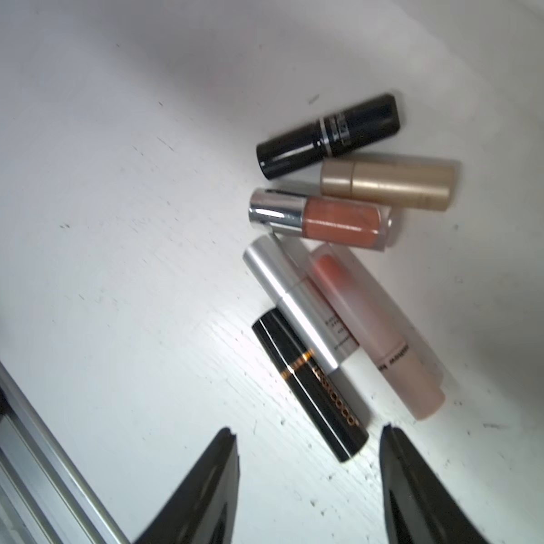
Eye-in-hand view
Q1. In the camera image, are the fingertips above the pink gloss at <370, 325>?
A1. No

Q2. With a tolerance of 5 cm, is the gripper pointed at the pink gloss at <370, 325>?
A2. Yes

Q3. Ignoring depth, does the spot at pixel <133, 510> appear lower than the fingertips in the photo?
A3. Yes

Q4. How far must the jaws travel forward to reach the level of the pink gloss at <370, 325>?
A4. 61 mm

